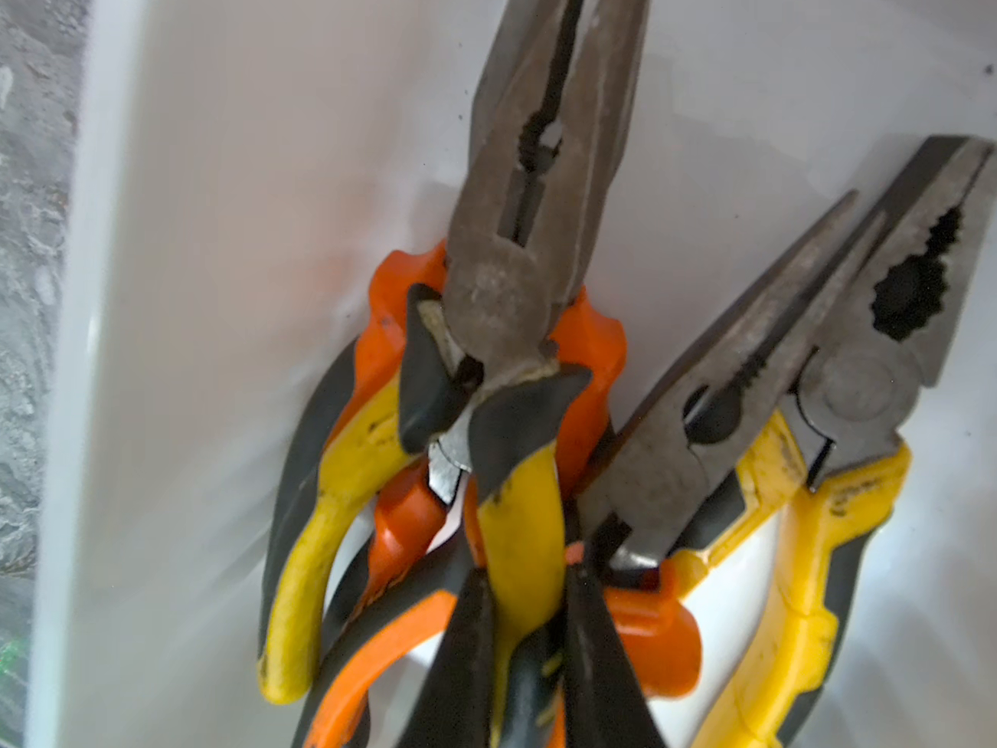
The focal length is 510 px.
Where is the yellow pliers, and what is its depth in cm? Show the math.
Position in the image: (763, 430)
Edge pixels: (658, 384), (903, 480)
Size in the image = √((903 - 658)² + (480 - 384)²) = 263 px
True size ≈ 5.0 cm
Depth = focal length × true size / size in the image = 510 × 5.0 / 263 = 9.7 cm
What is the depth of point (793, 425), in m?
0.10
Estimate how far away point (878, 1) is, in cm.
9.0
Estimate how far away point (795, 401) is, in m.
0.09
